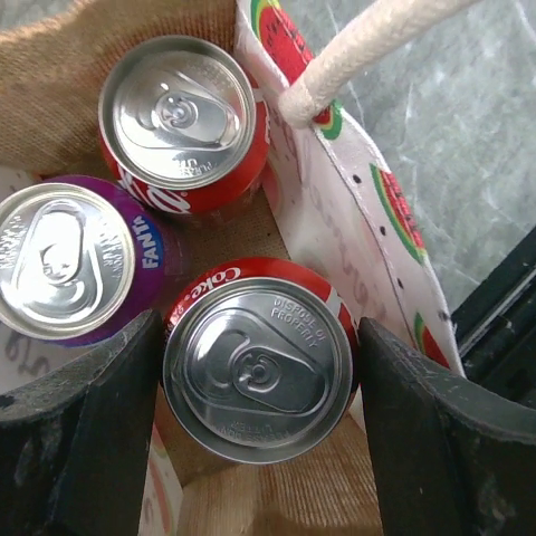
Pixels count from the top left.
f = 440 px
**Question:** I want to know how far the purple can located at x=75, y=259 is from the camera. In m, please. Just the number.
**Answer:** 0.149

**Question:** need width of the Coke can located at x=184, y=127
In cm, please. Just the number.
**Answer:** 6.1

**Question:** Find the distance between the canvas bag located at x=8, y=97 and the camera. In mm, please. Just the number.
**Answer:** 141

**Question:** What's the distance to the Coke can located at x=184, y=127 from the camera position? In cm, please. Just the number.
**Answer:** 15.2

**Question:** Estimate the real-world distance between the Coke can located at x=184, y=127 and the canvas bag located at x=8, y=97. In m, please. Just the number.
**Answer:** 0.057

